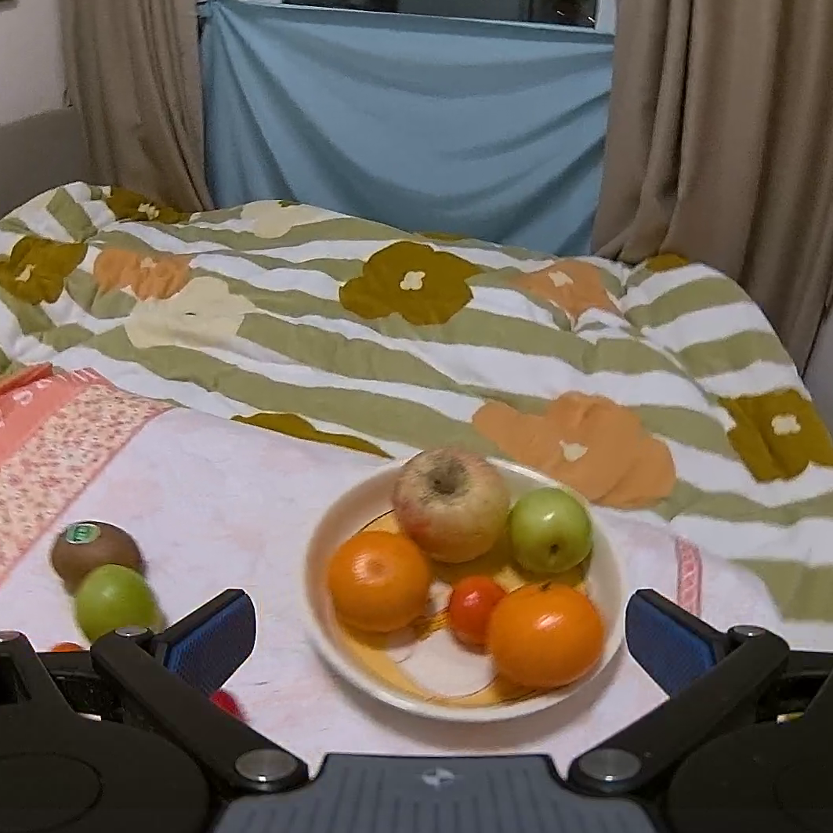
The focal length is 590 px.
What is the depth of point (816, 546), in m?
0.59
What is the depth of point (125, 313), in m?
0.99
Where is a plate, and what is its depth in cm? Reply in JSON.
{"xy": [416, 669], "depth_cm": 31.7}
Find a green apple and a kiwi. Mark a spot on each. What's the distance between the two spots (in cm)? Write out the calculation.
Green apple: pixel (551, 528), depth ≈ 35.0 cm
Kiwi: pixel (89, 545), depth ≈ 32.3 cm
Offset in the image plane ≈ 29.0 cm
Depth offset = 35.0 - 32.3 = 2.7 cm
Distance = √(offset in the image plane² + depth offset²) = √(29.0² + 2.7²) = 29.1 cm
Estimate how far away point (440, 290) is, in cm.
99.7
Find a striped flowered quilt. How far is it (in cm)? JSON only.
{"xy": [646, 386], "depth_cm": 84.2}
